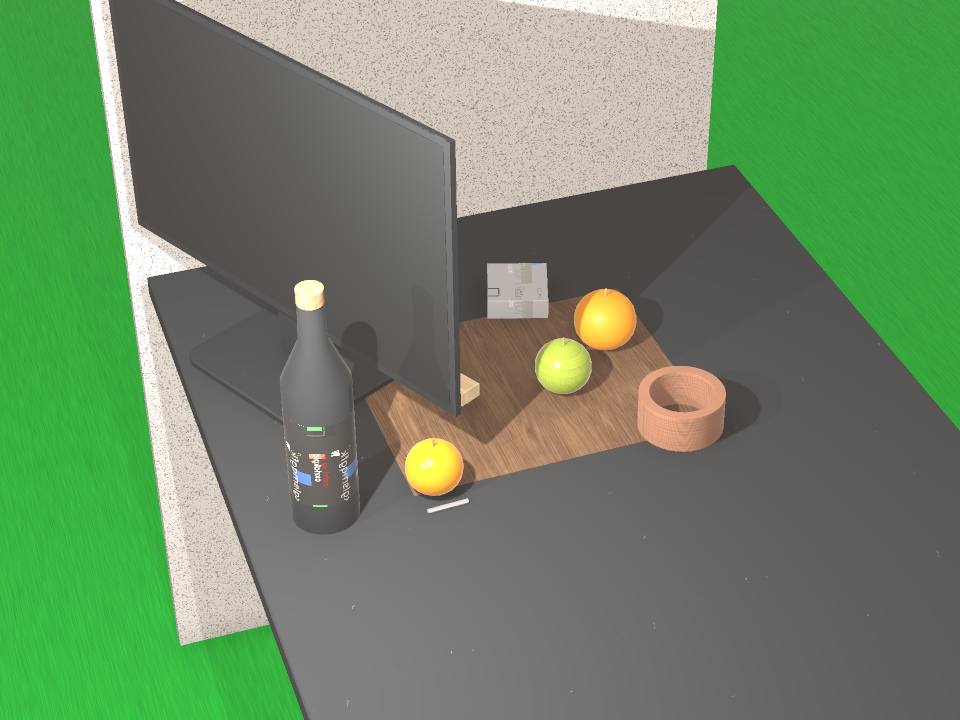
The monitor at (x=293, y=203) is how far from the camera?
About 2.29 m.

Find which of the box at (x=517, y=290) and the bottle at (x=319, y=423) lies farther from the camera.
The box.

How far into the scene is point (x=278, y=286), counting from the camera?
About 2.39 m.

